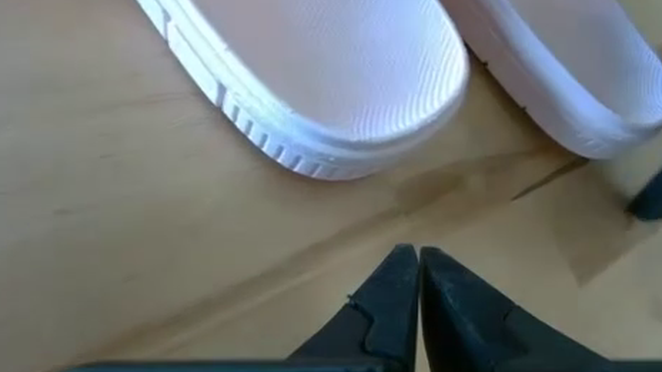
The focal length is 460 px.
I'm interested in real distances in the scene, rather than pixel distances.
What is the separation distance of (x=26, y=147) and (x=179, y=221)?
4.3 centimetres

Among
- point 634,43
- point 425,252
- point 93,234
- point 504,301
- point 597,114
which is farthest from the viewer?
point 634,43

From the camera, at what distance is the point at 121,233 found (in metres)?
0.132

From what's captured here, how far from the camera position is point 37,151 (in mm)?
130

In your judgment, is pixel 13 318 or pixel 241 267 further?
pixel 241 267

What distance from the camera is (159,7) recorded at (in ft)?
0.466

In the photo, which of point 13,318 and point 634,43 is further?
point 634,43

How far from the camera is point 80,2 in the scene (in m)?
0.147

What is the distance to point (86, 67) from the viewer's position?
0.466 feet

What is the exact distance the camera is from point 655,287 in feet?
0.752

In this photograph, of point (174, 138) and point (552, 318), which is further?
point (552, 318)

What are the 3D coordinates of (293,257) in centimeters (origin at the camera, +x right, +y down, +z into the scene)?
(-1.2, 2.3, 15.1)

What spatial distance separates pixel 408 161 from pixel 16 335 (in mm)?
134

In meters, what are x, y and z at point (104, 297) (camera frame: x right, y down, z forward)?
(-0.058, 0.029, 0.126)

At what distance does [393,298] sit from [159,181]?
9.1cm

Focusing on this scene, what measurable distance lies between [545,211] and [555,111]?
54 millimetres

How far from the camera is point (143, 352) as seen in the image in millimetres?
125

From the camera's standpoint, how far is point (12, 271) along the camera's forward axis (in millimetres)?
119

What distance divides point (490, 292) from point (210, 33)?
4.01 inches

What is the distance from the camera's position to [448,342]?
0.076 metres

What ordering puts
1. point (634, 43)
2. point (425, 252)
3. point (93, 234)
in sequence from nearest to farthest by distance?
point (425, 252), point (93, 234), point (634, 43)

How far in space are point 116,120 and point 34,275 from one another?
0.047 meters

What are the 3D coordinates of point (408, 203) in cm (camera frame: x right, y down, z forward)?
(3.1, 0.7, 17.9)
